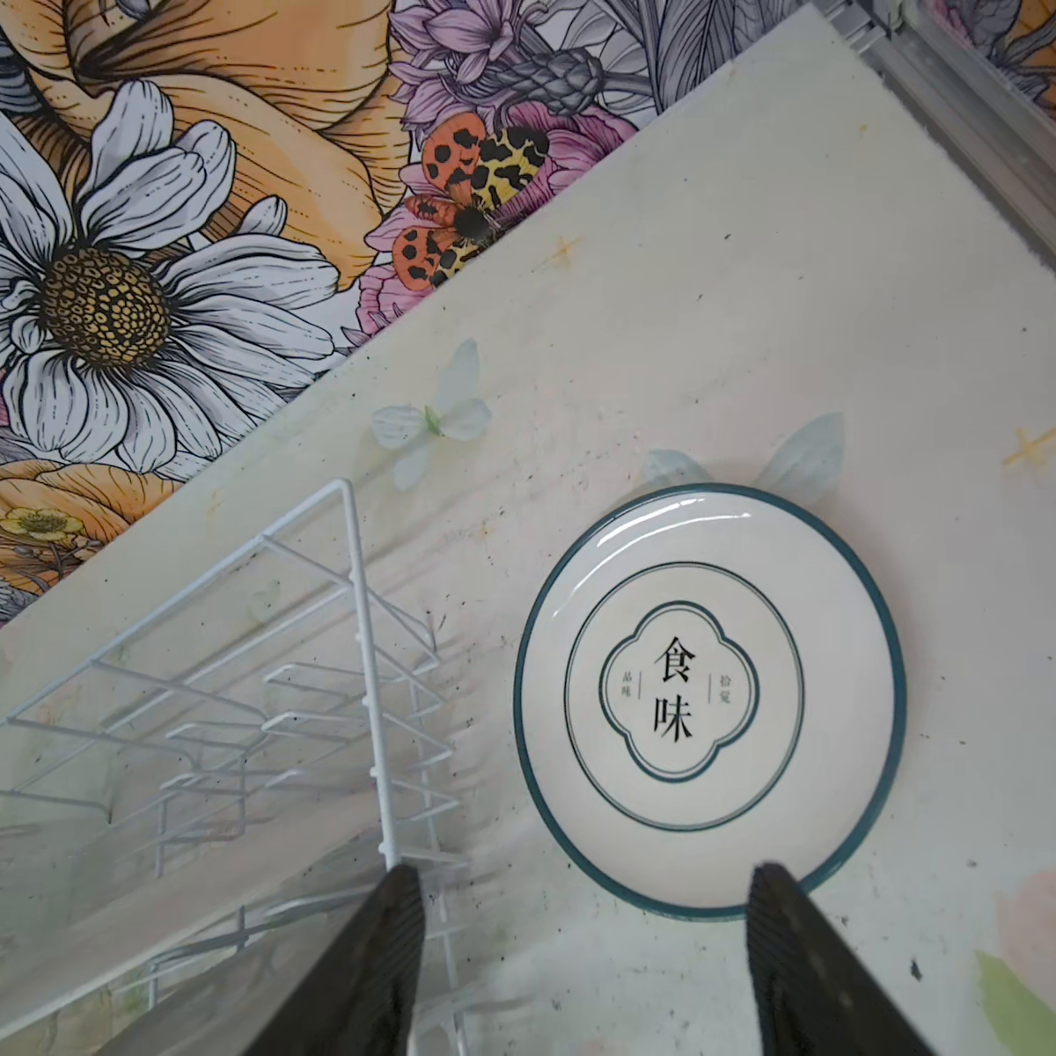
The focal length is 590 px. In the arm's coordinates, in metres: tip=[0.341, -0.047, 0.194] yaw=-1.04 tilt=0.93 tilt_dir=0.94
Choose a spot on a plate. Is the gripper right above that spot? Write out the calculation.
Plate: pixel (708, 694)
Going straight down, the gripper lands at: (778, 835)
Error right in the image ≈ -0.026 m
Error up in the image ≈ 0.054 m
Image right, in the arm's axes = (cos(yaw), sin(yaw)) = (cos(-1.04), sin(-1.04)) = (0.506, -0.862)
Image up, in the arm's axes = (-sin(yaw), cos(yaw)) = (0.862, 0.506)
Move = error right × image right + error up × image up = -0.026 × (0.506, -0.862) + 0.054 × (0.862, 0.506) = (0.033, 0.050) m
New position = tip + move = (0.341, -0.047) + (0.033, 0.050) = (0.374, 0.003) m
Length of the move = √(0.033² + 0.050²) = 0.060 m
Lined up (within 0.02 m)? 0.060 ≥ 0.02, so no
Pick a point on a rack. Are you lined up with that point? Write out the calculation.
Rack: pixel (233, 713)
Going straight down, the gripper lands at: (778, 835)
Error right in the image ≈ -0.388 m
Error up in the image ≈ 0.069 m
Image right, in the arm's axes = (cos(yaw), sin(yaw)) = (cos(-1.04), sin(-1.04)) = (0.506, -0.862)
Image up, in the arm's axes = (-sin(yaw), cos(yaw)) = (0.862, 0.506)
Move = error right × image right + error up × image up = -0.388 × (0.506, -0.862) + 0.069 × (0.862, 0.506) = (-0.137, 0.369) m
New position = tip + move = (0.341, -0.047) + (-0.137, 0.369) = (0.204, 0.322) m
Length of the move = √((-0.137)² + 0.369²) = 0.394 m
Lined up (within 0.02 m)? 0.394 ≥ 0.02, so no
